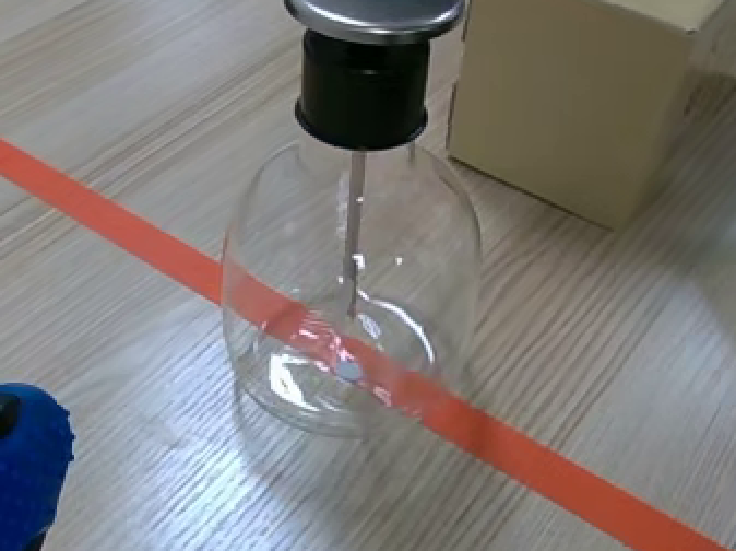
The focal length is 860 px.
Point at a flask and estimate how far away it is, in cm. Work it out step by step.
Position in the image: (352, 232)
Edges: (245, 193), (464, 193)
Size in the image = 464 - 245 = 219 px
Physical size ≈ 7.2 cm
Depth = focal length * physical size / size in the image = 860 * 7.2 / 219 = 28.3 cm
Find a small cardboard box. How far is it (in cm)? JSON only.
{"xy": [610, 20], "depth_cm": 34.4}
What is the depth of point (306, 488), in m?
0.311
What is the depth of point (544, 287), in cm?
38.1
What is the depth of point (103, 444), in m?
0.321
